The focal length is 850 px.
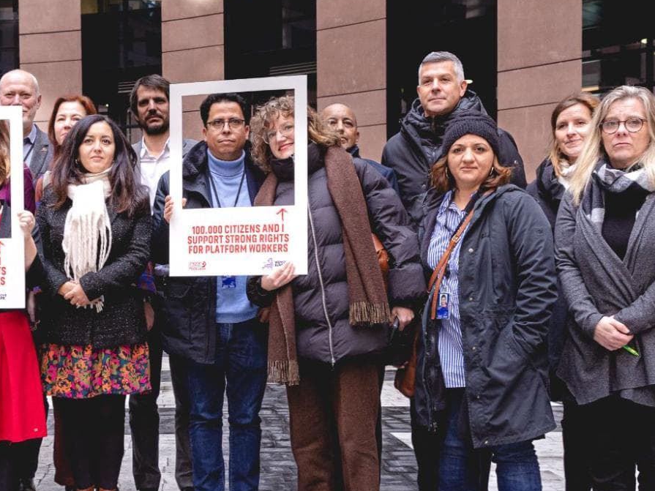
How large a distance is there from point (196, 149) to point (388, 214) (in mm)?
1093

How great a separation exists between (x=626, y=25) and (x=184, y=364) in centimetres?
1544

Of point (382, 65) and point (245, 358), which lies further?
point (382, 65)

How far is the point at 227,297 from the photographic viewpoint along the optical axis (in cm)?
459

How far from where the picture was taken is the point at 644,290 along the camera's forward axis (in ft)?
13.3

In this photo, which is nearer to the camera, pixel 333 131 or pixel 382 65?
pixel 333 131

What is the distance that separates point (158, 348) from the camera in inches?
191

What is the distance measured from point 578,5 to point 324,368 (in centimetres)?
1507

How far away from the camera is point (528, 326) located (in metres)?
4.11

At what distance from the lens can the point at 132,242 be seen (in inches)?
173

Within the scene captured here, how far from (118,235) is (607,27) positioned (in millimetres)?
15704

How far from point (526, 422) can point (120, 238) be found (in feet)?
7.16

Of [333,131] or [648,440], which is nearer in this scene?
[648,440]

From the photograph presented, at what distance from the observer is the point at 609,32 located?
18.1 m

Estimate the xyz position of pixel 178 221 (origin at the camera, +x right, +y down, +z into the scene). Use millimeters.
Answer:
(-760, -123, 4276)

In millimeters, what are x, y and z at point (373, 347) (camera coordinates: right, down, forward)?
(214, 510, 4258)

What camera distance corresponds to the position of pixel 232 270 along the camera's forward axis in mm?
4241

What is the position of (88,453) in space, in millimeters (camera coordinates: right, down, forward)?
(-1281, 1118, 4357)

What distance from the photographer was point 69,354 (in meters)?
4.33

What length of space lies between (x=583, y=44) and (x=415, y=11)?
382 centimetres

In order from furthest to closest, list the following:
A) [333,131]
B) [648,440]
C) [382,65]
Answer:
[382,65] → [333,131] → [648,440]

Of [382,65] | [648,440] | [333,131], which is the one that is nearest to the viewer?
[648,440]

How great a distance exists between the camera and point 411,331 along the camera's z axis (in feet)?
15.0
